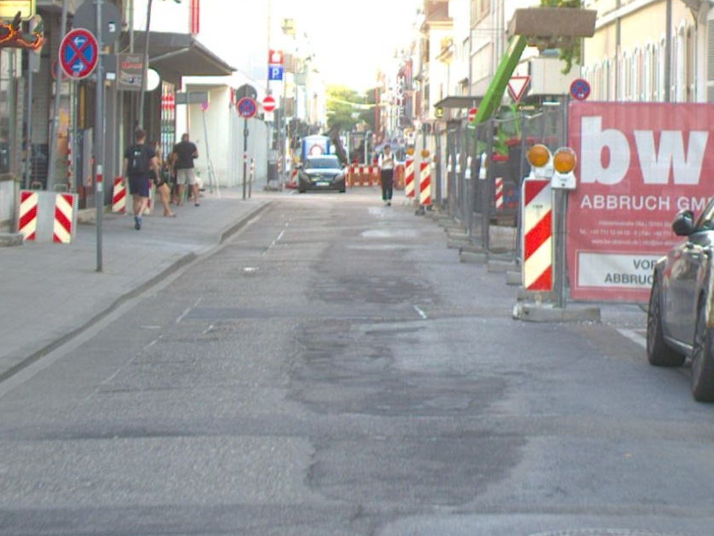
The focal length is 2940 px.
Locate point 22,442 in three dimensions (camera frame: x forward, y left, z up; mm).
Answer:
(15113, 1717, -892)

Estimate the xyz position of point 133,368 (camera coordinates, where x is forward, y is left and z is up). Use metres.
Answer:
(20.43, 1.55, -0.69)

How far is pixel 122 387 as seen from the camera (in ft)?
61.7

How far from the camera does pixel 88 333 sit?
79.2 feet

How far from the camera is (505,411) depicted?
16.8m

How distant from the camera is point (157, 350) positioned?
22.2 m

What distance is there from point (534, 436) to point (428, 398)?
242 centimetres

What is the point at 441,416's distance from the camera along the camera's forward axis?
1656 centimetres

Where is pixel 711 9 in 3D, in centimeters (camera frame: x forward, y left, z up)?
(5838, -707, 511)

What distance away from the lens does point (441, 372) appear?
19392 mm

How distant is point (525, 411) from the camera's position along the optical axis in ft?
54.9

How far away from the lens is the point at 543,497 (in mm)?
12430

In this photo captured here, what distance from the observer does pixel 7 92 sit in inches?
1561

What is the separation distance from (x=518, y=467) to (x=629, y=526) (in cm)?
222

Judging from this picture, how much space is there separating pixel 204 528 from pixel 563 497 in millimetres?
1797
